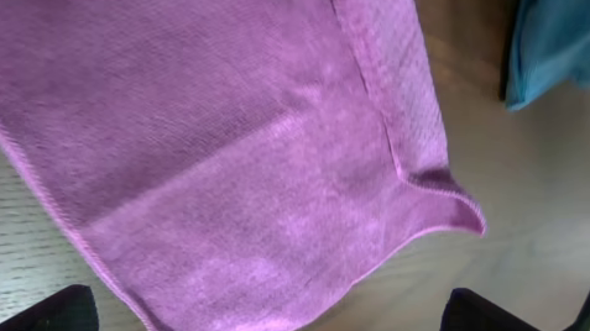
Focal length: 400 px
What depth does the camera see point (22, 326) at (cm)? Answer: 6.7 cm
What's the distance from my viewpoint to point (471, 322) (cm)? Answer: 8.5 cm
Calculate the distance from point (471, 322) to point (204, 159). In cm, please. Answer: 15.2 cm
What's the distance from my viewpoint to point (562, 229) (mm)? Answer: 606 mm
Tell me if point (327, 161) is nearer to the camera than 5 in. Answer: no
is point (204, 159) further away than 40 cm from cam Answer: no
